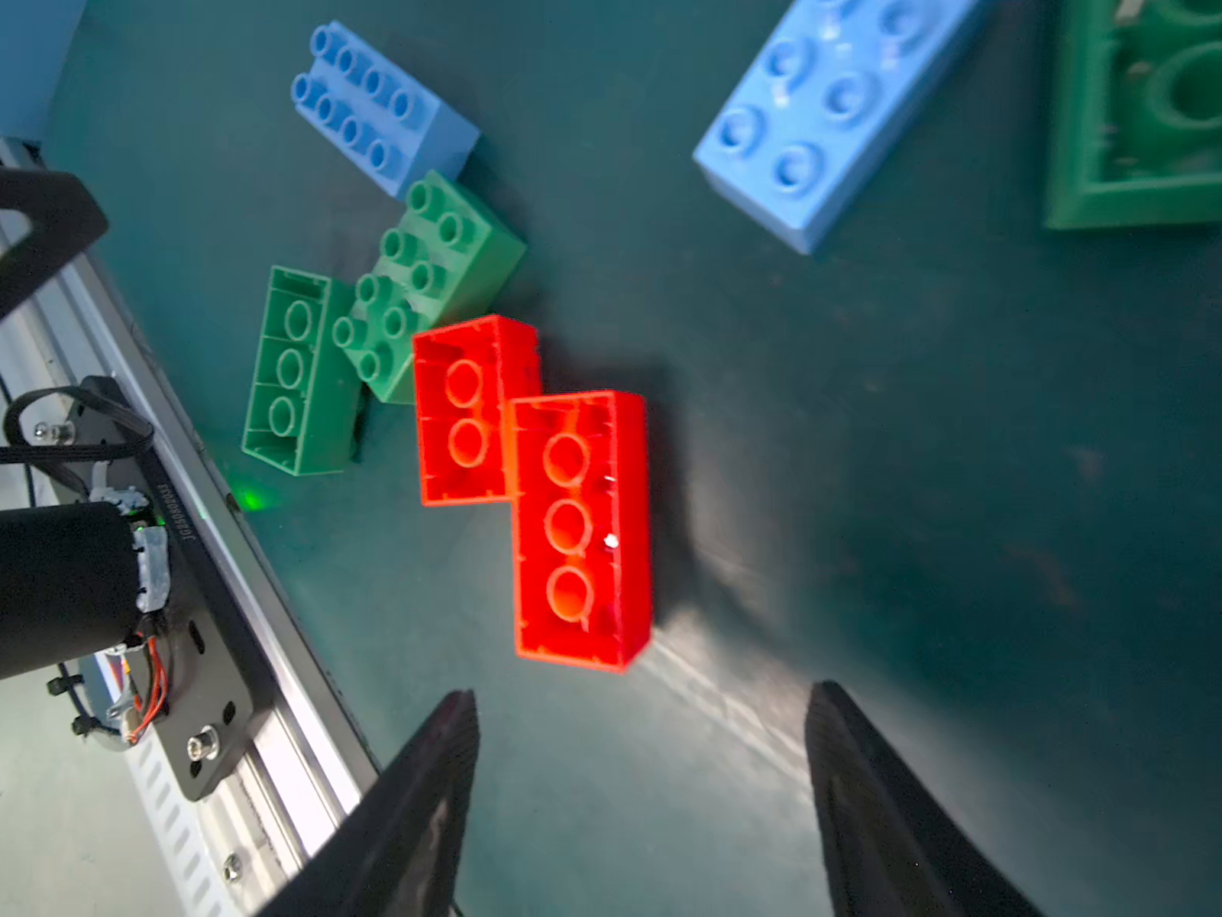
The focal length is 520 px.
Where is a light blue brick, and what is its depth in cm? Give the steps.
Location: (398, 131)
Endpoints: (345, 155), (408, 74)
Size in pixels = sqrt((408 - 345)^2 + (155 - 74)^2) = 103 px
Physical size ≈ 3.3 cm
Depth = focal length * physical size / size in pixels = 520 * 3.3 / 103 = 16.7 cm
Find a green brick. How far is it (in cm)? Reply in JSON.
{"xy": [1202, 119], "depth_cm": 9.2}
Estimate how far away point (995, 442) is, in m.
0.113
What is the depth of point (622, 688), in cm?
14.9
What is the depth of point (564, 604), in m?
0.132
